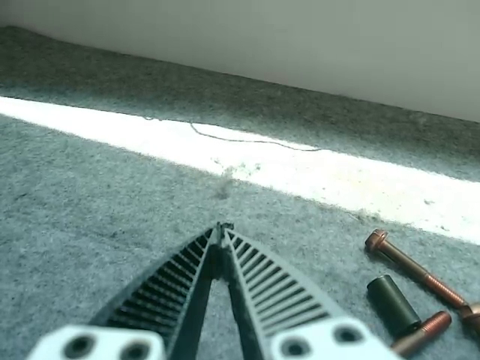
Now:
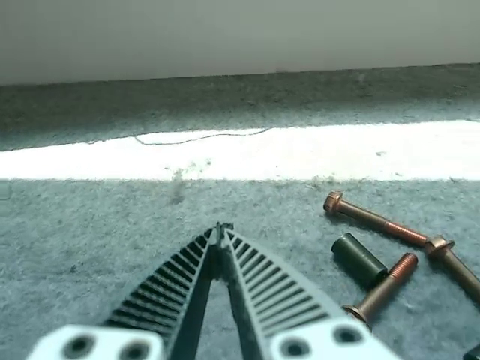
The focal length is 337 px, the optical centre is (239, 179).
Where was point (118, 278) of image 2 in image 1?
[154, 256]
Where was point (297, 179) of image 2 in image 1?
[342, 207]
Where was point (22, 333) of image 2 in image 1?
[54, 284]
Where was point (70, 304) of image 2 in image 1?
[107, 266]
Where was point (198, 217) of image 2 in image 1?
[240, 217]
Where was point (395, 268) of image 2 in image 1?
[428, 323]
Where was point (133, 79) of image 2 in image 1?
[198, 67]
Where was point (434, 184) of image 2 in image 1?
[478, 248]
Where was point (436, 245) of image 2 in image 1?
[474, 312]
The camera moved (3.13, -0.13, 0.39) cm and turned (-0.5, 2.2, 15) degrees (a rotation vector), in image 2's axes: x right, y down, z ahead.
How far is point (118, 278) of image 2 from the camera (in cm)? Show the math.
In image 1: (154, 256)
Lens distortion: small
Without the rotation = (154, 256) rotated by (0.5, -2.2, -15) degrees = (163, 275)
Disparity in x = 163 − 118 = 45 px
Pixels from centre = 163 − 239 = -76 px
Depth = (focal length × move right − pixels from centre × move ahead) / disparity = (337 × 3.13 − (-76) × 0.39) / 45 = (1054.81 − (-29.64)) / 45 = 1084.45 / 45 = 24.1 cm
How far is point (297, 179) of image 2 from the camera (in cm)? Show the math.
In image 1: (342, 207)
Lens distortion: small
Without the rotation = (342, 207) rotated by (0.5, -2.2, -15) degrees = (331, 178)
Disparity in x = 331 − 297 = 34 px
Pixels from centre = 331 − 239 = 92 px
Depth = (focal length × move right − pixels from centre × move ahead) / disparity = (337 × 3.13 − 92 × 0.39) / 34 = (1054.81 − 35.88) / 34 = 1018.93 / 34 = 30.0 cm
